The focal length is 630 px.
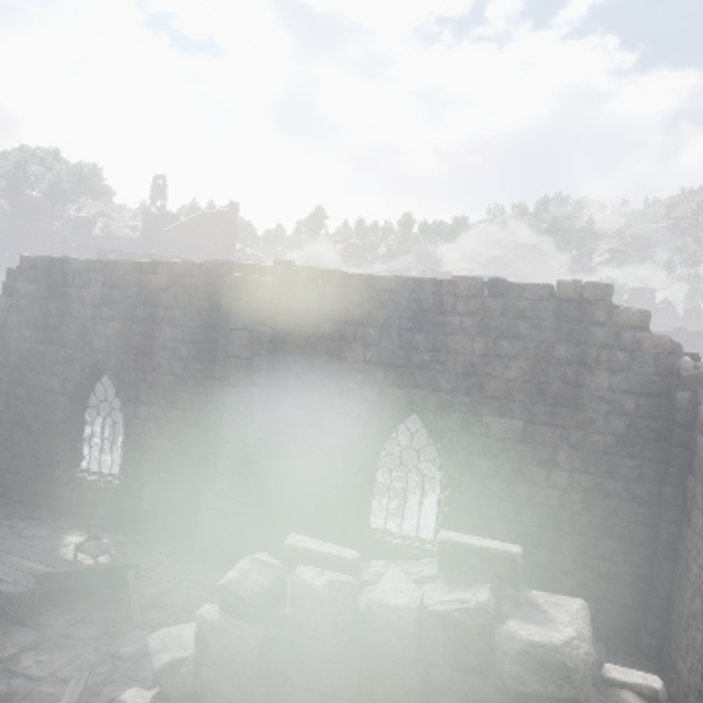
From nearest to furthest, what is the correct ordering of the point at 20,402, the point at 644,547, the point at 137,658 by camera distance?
the point at 137,658 < the point at 644,547 < the point at 20,402

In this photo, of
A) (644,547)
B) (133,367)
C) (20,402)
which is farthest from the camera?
(20,402)

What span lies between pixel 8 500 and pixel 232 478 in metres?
7.22

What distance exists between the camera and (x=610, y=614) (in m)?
13.0

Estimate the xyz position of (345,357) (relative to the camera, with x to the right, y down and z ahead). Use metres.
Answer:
(-0.19, 0.15, 14.40)

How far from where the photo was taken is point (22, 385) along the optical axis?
1701 cm

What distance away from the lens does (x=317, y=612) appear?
14.1ft

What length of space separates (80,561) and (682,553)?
11471mm

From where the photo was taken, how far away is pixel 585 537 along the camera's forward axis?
1308 cm

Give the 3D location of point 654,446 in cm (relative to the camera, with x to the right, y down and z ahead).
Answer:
(578, 184, 1276)

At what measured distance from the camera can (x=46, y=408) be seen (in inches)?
660

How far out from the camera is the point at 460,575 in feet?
14.8

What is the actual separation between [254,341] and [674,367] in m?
8.64

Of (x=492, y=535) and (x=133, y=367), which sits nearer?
(x=492, y=535)

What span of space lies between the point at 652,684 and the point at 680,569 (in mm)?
8613

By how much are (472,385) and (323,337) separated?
136 inches

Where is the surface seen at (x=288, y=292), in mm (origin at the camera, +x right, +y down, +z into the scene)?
(-1526, -1368, 14685)

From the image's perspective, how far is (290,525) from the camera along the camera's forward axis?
14874 millimetres

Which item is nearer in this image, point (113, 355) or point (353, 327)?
point (353, 327)

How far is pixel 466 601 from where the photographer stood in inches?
166

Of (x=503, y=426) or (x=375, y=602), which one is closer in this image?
(x=375, y=602)

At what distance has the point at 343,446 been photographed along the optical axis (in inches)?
568

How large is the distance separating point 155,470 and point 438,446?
23.7ft
